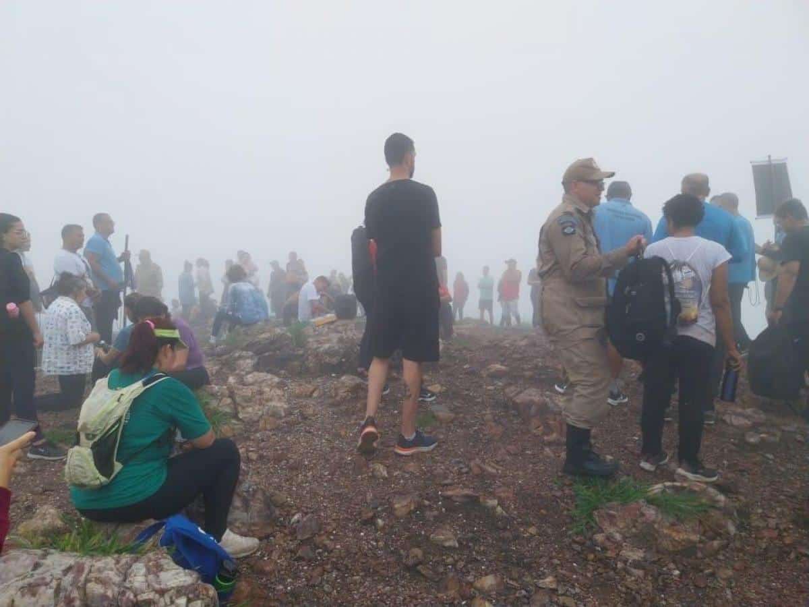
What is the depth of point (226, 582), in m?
2.520
